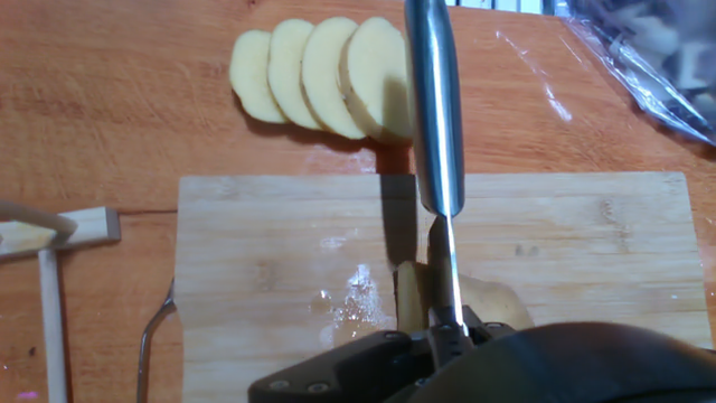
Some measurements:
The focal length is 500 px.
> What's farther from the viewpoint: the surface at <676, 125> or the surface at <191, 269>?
the surface at <676, 125>
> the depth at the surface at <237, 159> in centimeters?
33.8 cm
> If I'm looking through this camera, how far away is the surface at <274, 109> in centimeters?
32.2 cm
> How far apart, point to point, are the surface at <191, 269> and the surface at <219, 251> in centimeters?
1.9 cm
